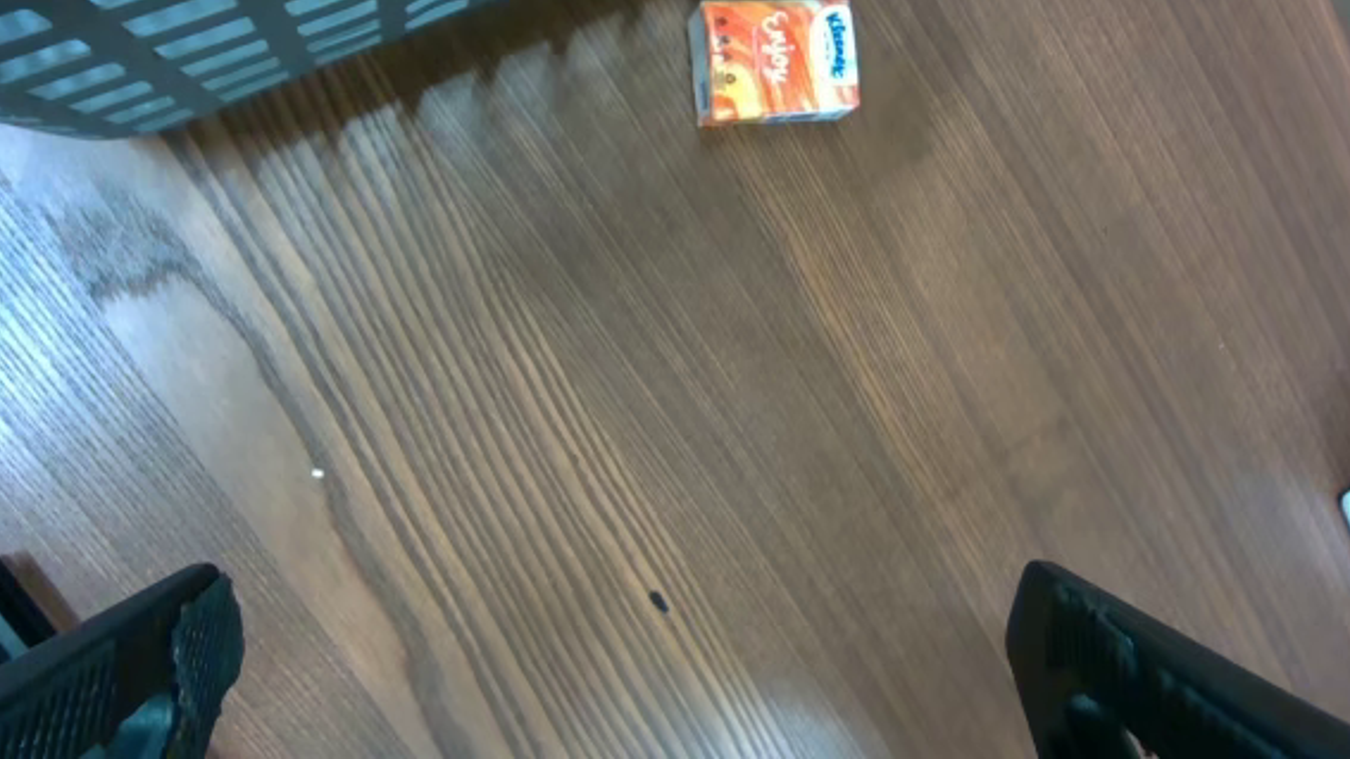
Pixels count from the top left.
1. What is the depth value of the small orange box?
~346mm
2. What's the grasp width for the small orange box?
~52mm
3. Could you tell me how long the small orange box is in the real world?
~77mm
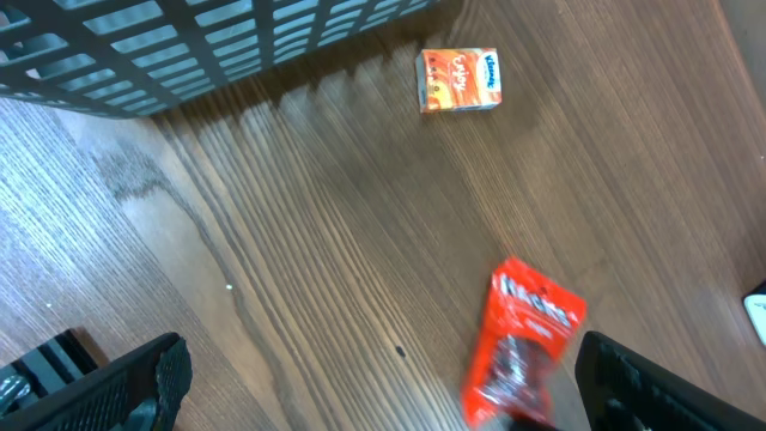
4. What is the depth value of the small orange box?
~346mm
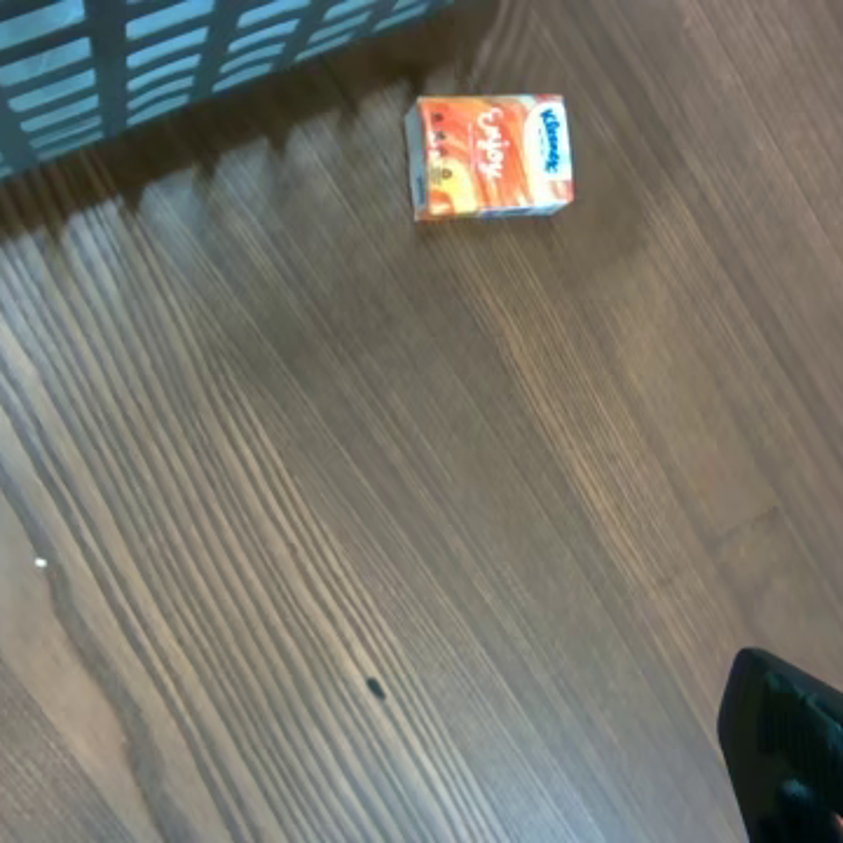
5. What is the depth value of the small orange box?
~346mm
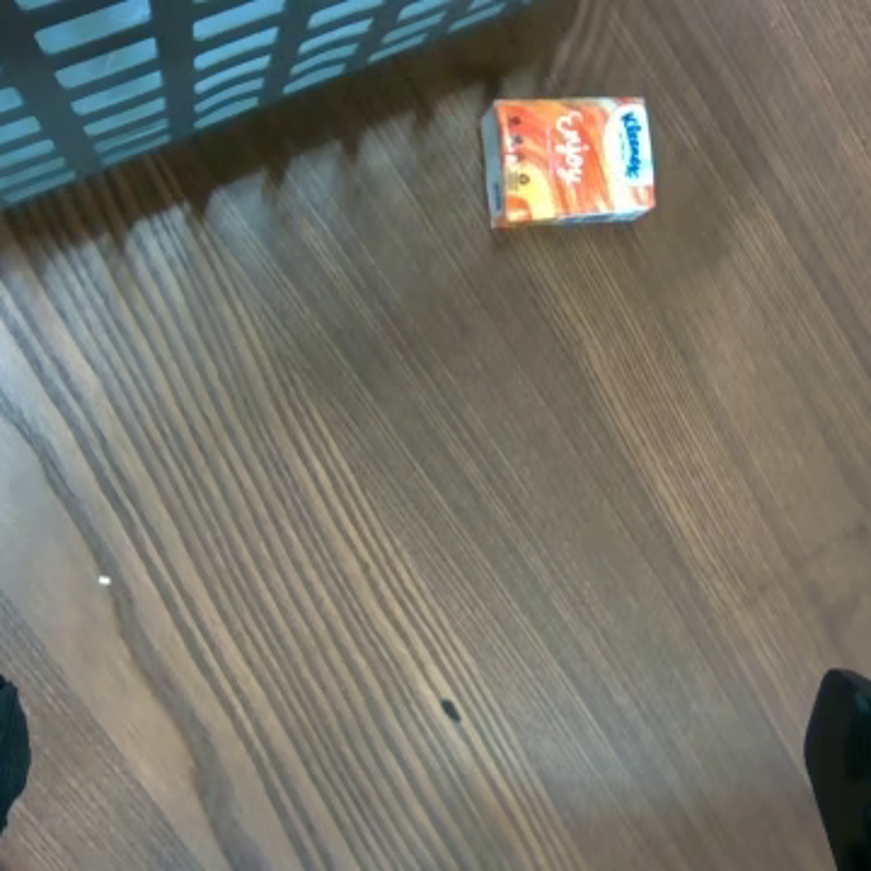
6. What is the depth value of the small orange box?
~346mm
